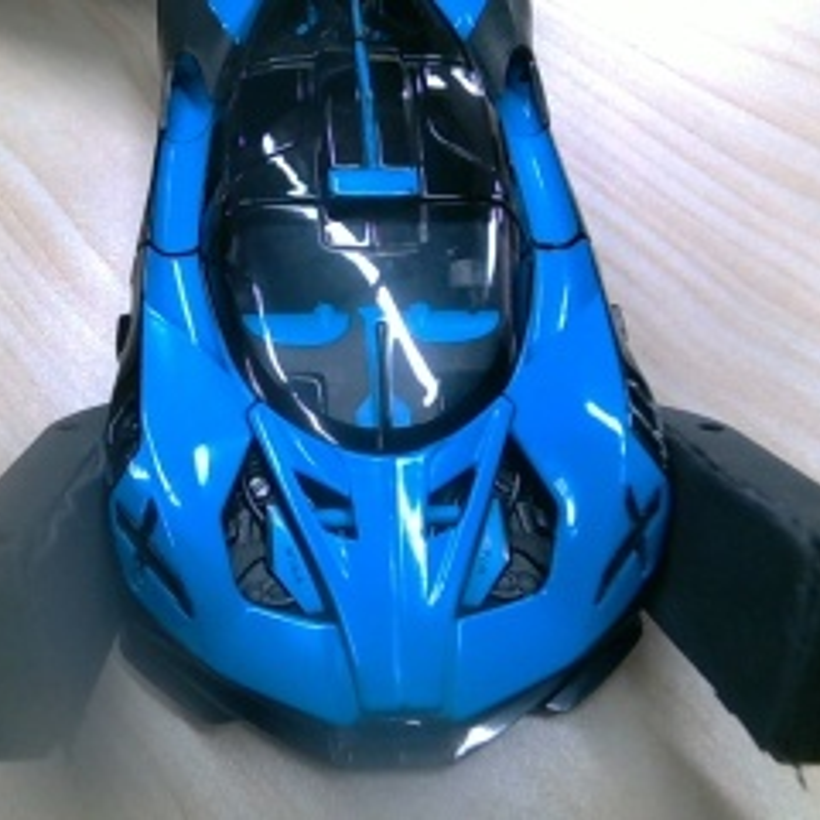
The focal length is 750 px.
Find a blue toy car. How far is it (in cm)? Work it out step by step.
Position in the image: (387, 456)
Endpoints: (117, 380), (640, 380)
Span in pixels = 640 - 117 = 523 px
Real span ≈ 5.8 cm
Distance = focal length · real span / span in pixels = 750 · 5.8 / 523 = 8.3 cm
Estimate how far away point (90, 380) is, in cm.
12.1
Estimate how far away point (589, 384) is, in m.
0.081
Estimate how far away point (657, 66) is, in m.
0.161
